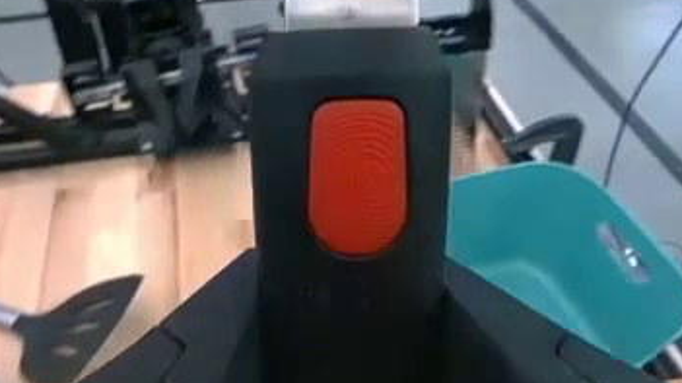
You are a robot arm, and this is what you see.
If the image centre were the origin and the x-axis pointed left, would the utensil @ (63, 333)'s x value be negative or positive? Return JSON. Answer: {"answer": "positive"}
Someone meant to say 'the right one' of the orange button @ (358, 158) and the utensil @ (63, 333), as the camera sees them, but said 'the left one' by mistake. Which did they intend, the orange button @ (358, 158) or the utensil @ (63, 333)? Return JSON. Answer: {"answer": "the orange button"}
